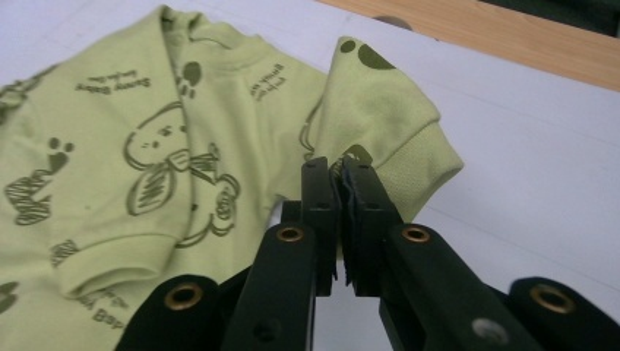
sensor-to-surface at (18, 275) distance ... 18 cm
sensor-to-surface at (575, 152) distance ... 22 cm
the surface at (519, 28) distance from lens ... 29 cm
